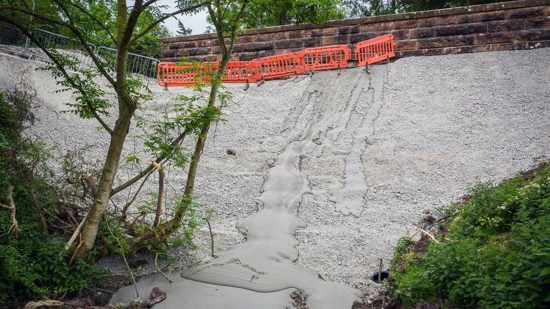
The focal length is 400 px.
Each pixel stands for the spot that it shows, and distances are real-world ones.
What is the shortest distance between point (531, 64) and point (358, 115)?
5139 mm

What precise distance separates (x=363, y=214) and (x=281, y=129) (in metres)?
4.18

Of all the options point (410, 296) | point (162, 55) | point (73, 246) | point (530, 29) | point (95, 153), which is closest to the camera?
point (410, 296)

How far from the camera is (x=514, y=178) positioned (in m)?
6.63

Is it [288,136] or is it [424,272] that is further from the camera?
[288,136]

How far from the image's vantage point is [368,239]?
654 centimetres

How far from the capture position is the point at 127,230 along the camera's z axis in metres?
6.29

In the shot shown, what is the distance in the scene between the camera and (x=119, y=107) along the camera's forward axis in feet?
19.0

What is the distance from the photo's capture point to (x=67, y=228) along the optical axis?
5.98 meters

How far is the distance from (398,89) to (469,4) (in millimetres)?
7483

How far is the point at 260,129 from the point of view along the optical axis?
10.9 meters

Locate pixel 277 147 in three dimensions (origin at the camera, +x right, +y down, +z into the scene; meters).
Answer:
(0.06, -0.18, 9.95)

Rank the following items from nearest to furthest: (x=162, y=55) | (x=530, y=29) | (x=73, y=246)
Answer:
1. (x=73, y=246)
2. (x=530, y=29)
3. (x=162, y=55)

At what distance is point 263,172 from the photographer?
353 inches

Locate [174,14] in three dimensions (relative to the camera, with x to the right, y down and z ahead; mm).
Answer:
(-1395, -1946, 5516)

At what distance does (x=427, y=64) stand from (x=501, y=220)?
27.7 ft

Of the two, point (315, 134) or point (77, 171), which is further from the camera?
point (315, 134)

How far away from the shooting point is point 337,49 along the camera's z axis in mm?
13641

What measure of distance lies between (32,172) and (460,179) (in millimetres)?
7477

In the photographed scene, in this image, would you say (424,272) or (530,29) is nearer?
(424,272)

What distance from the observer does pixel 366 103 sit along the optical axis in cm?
1119

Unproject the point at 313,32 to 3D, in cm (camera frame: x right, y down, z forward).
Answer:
(140, -448, 1462)

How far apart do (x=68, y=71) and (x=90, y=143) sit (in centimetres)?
403
